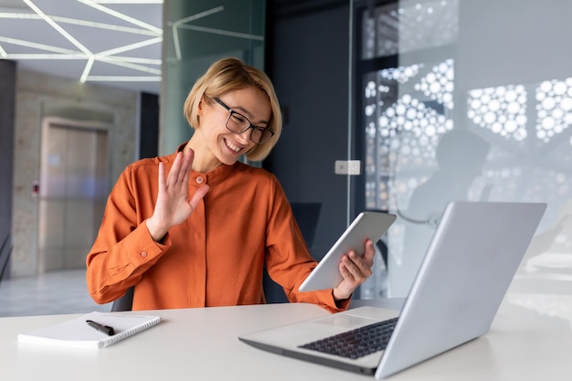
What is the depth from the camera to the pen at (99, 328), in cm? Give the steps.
Opposite edges: (86, 319), (115, 334)
Physical size parallel to the image plane ≈ 5.8 cm
Apparent size = sqrt((115 - 86)^2 + (334 - 319)^2) = 33 px
Focal length ≈ 580 px
Depth = focal length * physical size / apparent size = 580 * 5.8 / 33 = 101.9 cm
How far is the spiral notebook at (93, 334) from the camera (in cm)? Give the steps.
Opposite edges: (17, 338), (161, 319)
Physical size parallel to the image plane ≈ 26.4 cm
Apparent size = sqrt((161 - 17)^2 + (338 - 319)^2) = 145 px
Depth = focal length * physical size / apparent size = 580 * 26.4 / 145 = 105.6 cm
